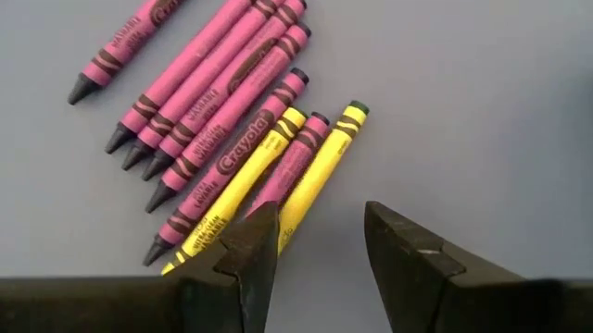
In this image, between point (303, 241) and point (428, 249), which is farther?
point (303, 241)

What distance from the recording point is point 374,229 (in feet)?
0.310

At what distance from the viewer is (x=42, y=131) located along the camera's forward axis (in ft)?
0.380

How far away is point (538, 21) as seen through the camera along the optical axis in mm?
129

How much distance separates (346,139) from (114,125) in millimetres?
90

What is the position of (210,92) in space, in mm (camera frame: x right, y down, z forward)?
(-32, -28, 113)

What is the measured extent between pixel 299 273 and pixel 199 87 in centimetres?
8.0

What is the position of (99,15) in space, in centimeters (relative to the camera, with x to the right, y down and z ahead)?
(-7.9, -6.1, 12.0)

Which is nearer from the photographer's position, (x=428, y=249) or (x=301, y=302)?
(x=428, y=249)

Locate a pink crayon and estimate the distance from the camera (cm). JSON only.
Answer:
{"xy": [282, 180], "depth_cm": 11.1}

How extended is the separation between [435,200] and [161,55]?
124 millimetres

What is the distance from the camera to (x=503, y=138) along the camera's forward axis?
12.4 centimetres

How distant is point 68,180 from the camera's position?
0.377 feet

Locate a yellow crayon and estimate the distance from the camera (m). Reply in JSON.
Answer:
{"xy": [319, 171], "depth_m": 0.112}

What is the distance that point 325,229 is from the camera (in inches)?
4.63

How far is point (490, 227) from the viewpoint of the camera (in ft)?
0.397

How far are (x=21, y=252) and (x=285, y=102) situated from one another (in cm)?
11.4

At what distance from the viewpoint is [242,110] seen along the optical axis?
114 mm
